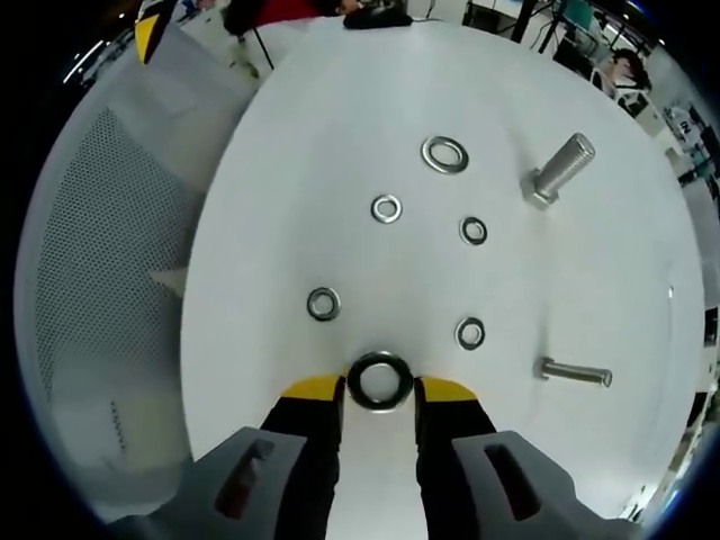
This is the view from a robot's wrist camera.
What is the depth value of the surface at (392, 77)?
The camera is 6.8 inches from the surface at (392, 77).

Estimate depth: the large washer @ (379, 381).
I'd say 4.7 inches.

Of the two, the surface at (416, 127) and the surface at (413, 385), which is closest to the camera?
I'd say the surface at (413, 385).

Which object lies further away from the lens, the surface at (443, 404) or the surface at (216, 322)?
It's the surface at (216, 322).

Determine the distance from the large washer @ (379, 381) to the surface at (416, 127).
Straight line: 7.0 inches.

Can you tell how far the surface at (368, 379) is from the camera?
Depth: 4.8 inches.

